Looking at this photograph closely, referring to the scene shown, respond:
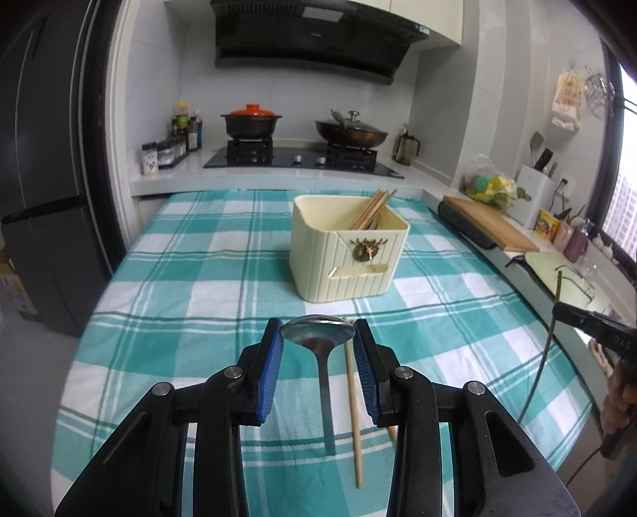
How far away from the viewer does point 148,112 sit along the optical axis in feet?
2.02

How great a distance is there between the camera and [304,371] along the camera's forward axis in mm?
273

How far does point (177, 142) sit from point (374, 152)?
81.1cm

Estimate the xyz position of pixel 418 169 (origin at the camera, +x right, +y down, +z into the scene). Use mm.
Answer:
(538, -496, 1150)

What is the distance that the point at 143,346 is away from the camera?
253mm

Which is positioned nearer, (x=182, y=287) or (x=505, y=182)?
(x=182, y=287)

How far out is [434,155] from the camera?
102.2 cm

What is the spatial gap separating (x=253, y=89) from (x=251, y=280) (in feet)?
3.53

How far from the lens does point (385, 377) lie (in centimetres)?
7.4

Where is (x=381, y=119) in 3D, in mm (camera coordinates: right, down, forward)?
(362, -798, 1166)

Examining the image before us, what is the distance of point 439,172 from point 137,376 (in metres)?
1.25

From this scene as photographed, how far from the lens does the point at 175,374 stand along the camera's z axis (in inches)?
9.29

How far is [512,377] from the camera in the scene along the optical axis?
264 mm

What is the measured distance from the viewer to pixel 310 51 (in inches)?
31.56

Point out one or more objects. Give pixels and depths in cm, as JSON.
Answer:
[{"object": "checked teal tablecloth", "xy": [180, 278], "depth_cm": 36.9}, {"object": "cream ribbed utensil box", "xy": [346, 253], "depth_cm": 32.7}]

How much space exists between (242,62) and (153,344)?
117.7cm

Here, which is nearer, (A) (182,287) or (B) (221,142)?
(A) (182,287)

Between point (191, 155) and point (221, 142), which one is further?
point (221, 142)
